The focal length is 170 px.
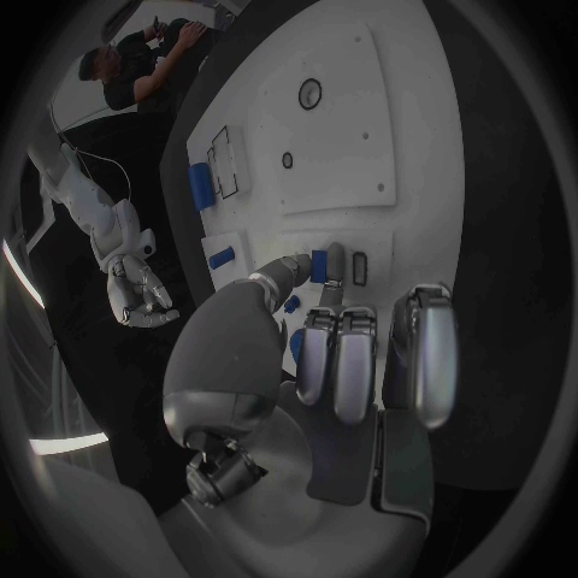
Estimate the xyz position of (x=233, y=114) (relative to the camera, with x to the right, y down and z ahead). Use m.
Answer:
(-0.073, -0.177, 0.152)

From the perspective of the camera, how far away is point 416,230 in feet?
0.306

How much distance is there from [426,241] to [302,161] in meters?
0.110

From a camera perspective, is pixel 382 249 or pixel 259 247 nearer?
pixel 382 249

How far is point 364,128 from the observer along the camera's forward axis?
82mm

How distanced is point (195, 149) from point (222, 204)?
0.386ft

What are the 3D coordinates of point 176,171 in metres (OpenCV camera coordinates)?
(-0.315, -0.262, 0.336)

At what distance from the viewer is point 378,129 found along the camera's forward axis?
0.077 meters

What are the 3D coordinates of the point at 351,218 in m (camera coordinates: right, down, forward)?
(0.049, -0.047, 0.123)

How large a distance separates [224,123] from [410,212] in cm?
23.3

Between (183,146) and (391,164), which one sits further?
(183,146)

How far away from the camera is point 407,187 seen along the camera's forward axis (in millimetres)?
86

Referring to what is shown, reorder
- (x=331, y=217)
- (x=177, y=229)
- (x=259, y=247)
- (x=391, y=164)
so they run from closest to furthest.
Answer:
(x=391, y=164) < (x=331, y=217) < (x=259, y=247) < (x=177, y=229)

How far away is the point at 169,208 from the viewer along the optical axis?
1.555ft

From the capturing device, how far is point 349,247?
0.410 ft

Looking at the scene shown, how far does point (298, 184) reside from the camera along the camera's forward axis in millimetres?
132

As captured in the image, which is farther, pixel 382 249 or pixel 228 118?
pixel 228 118

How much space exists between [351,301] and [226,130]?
200mm

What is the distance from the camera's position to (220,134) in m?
0.150

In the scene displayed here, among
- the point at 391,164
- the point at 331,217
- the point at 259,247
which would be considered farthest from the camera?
the point at 259,247

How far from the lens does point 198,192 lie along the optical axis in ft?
0.696

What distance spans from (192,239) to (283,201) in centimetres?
36.1

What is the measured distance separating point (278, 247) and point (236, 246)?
0.267 ft
